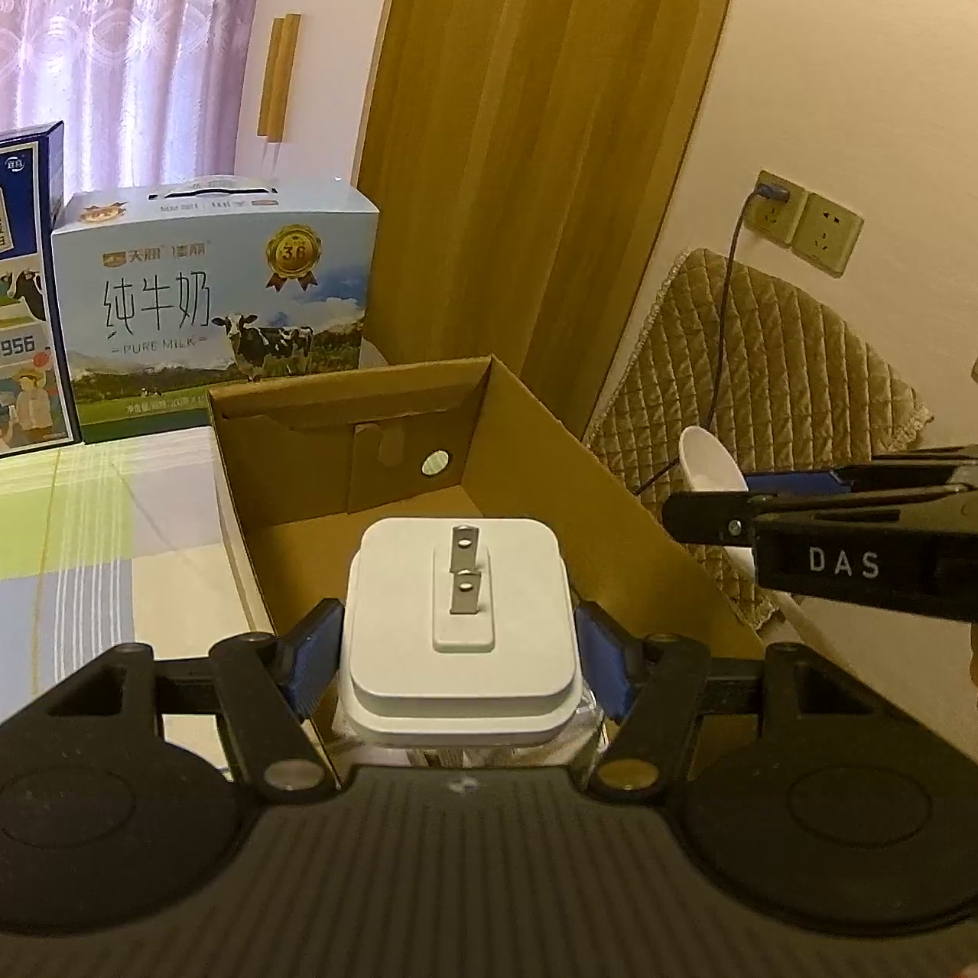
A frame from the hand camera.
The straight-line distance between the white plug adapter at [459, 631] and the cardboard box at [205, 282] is 0.397 meters.
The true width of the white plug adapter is 0.055 meters.
